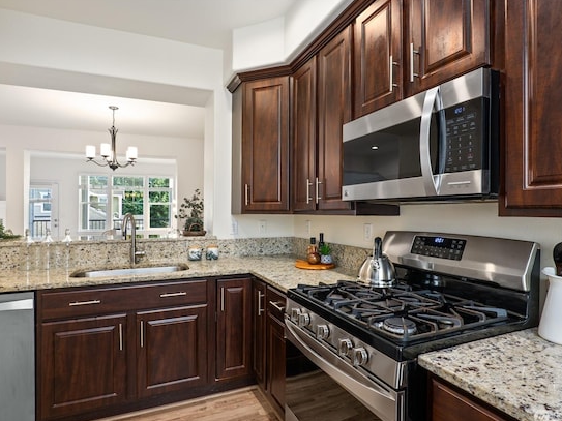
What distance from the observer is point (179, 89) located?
2.87 metres

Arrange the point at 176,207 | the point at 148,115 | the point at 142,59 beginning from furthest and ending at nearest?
the point at 176,207 → the point at 148,115 → the point at 142,59

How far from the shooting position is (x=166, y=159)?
6.71 metres

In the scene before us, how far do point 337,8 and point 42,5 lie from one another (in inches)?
77.9

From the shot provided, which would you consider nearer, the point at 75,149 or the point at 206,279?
the point at 206,279

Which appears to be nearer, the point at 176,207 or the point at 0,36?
the point at 0,36

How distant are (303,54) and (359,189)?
113cm

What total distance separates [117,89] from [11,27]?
2.43 ft

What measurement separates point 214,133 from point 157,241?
104 cm

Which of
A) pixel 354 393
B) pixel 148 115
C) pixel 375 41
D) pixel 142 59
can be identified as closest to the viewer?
pixel 354 393

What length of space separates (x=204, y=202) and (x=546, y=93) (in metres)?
2.65

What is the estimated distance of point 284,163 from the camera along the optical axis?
8.08 ft

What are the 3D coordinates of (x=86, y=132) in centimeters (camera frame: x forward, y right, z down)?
(555, -321, -128)

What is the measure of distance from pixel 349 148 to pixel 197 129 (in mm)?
4384

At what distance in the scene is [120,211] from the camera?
24.9 feet

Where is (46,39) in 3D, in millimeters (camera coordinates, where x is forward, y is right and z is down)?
(2428, -1690, -1228)

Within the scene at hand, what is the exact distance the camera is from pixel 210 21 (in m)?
2.47

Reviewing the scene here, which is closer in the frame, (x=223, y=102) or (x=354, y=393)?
(x=354, y=393)

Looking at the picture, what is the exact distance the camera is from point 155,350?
213cm

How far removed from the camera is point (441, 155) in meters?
1.22

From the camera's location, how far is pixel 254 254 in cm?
298

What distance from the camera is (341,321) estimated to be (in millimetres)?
1260

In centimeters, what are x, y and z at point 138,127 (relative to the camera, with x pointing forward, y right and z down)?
(546, -231, -134)
